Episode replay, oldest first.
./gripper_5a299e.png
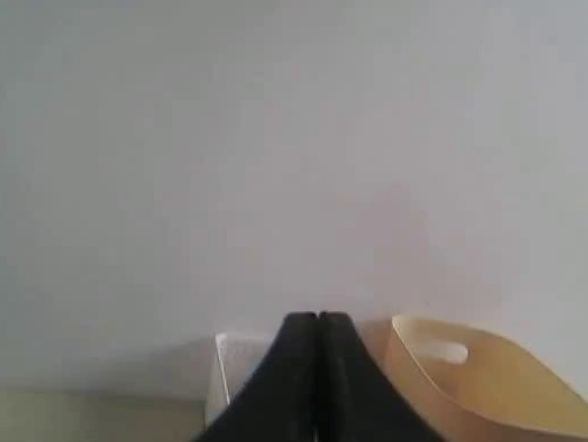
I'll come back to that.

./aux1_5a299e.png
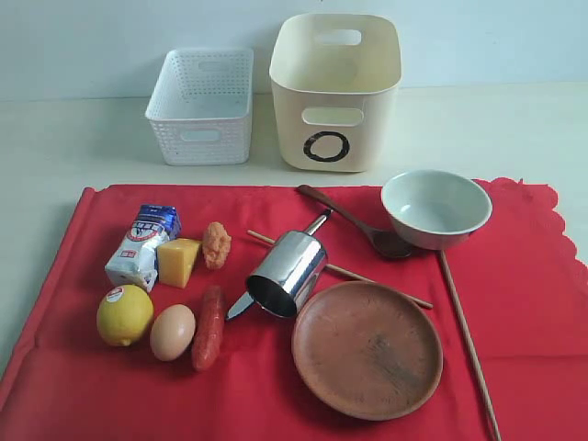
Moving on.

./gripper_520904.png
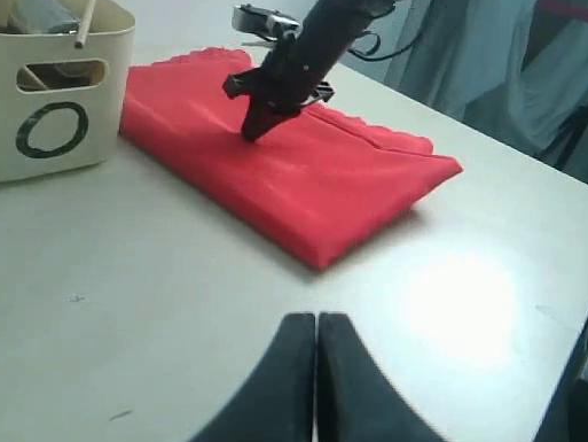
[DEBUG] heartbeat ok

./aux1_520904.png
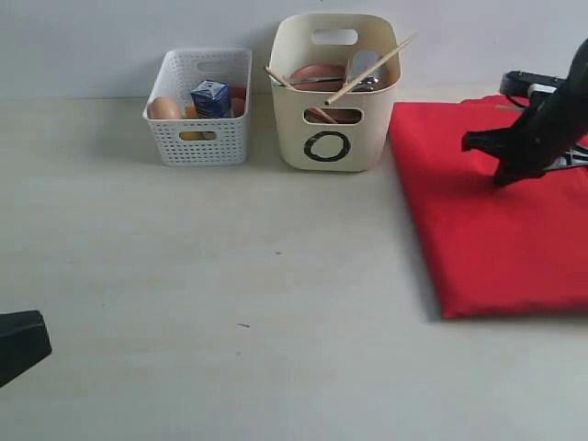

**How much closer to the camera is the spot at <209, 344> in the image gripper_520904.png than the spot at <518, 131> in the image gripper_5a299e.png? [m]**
0.240 m.

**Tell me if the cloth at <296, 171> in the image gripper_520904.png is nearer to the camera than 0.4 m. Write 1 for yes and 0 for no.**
0

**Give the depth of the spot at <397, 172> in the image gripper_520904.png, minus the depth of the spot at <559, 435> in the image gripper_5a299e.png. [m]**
0.151 m.

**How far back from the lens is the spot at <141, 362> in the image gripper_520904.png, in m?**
Around 0.389 m.

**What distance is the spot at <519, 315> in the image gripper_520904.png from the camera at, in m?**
Around 0.523 m.

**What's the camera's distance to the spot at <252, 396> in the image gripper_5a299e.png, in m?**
Around 0.084 m.

